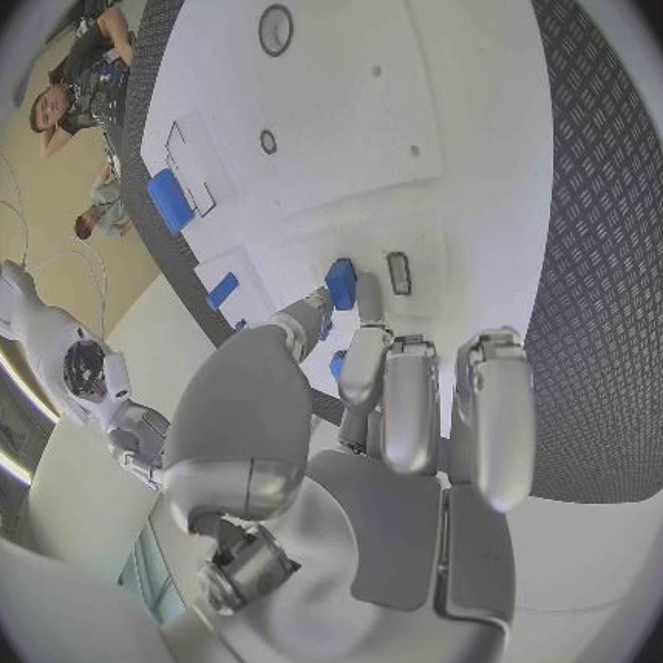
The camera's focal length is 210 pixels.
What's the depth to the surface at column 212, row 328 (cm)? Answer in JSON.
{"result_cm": 48.2}
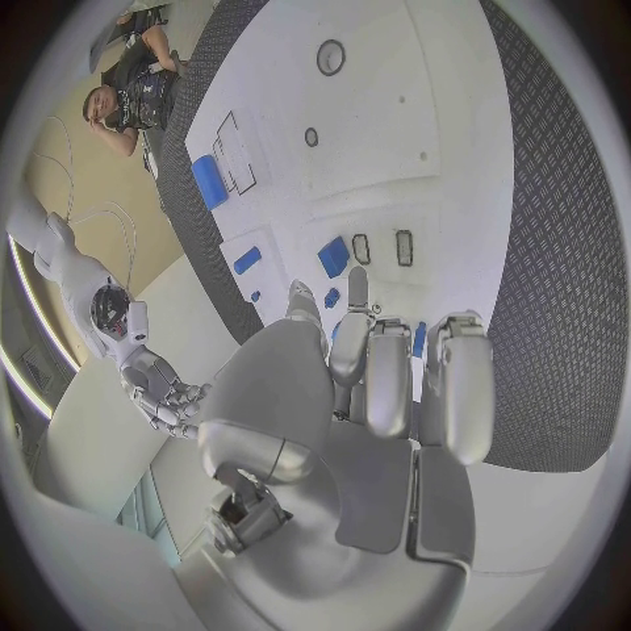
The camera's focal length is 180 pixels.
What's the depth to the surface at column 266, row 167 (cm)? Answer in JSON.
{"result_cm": 15.7}
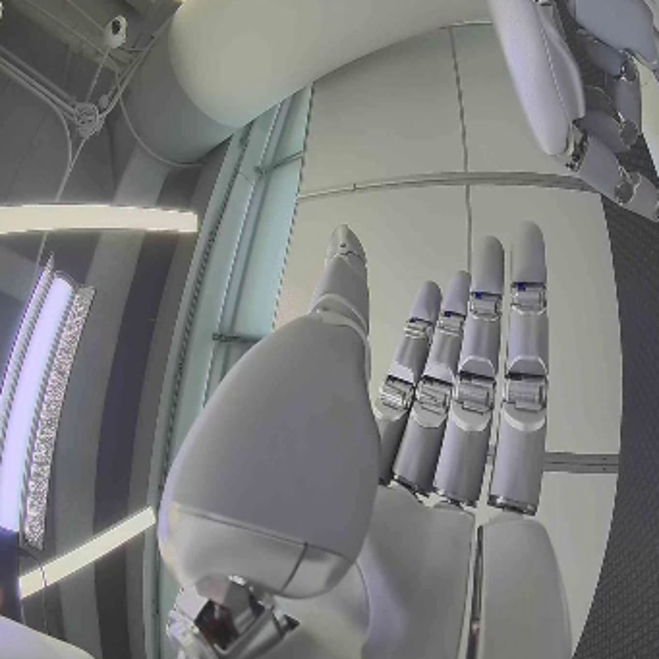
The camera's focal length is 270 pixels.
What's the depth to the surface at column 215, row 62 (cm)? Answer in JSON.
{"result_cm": 107.9}
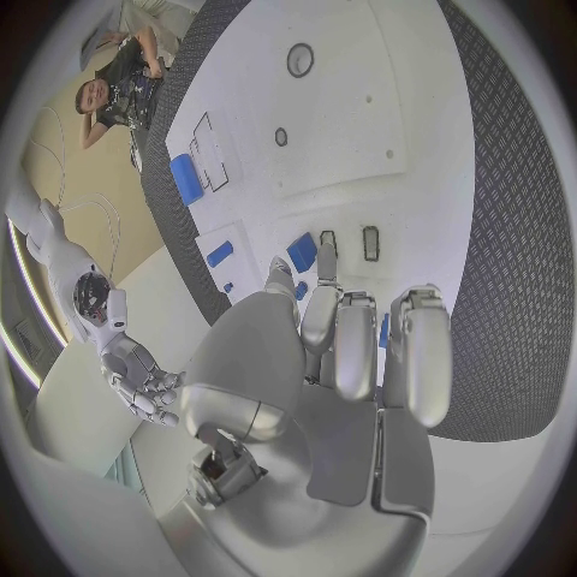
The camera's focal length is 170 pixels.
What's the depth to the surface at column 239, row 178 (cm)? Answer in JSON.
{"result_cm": 16.2}
